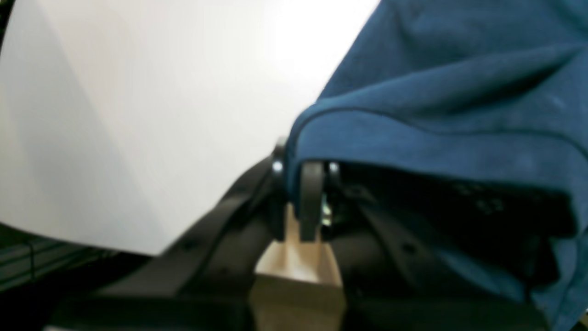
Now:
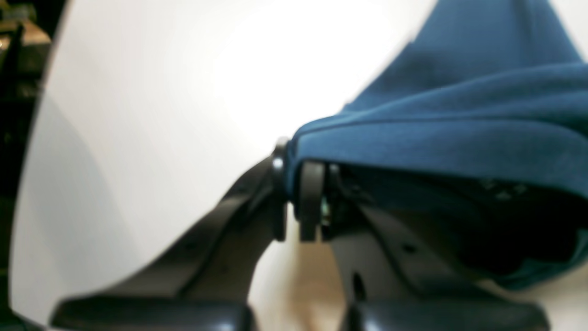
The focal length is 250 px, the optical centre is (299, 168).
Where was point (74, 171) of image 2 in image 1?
[34, 50]
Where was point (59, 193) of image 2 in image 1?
[21, 78]
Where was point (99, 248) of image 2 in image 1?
[74, 140]
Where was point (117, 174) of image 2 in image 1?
[82, 49]
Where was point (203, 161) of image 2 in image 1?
[184, 25]
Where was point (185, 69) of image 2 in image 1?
out of view
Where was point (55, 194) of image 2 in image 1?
[18, 80]
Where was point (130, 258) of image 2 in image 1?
[110, 150]
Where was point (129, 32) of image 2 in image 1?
out of view
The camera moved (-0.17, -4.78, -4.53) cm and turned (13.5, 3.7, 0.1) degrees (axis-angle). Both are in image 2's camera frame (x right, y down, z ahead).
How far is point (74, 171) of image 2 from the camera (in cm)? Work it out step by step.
Match in image 1: (34, 50)
Lens distortion: too large to triangulate
Depth ~ 23.1 cm
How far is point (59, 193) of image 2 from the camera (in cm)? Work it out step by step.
Match in image 1: (21, 78)
Lens distortion: too large to triangulate
Depth ~ 22.7 cm
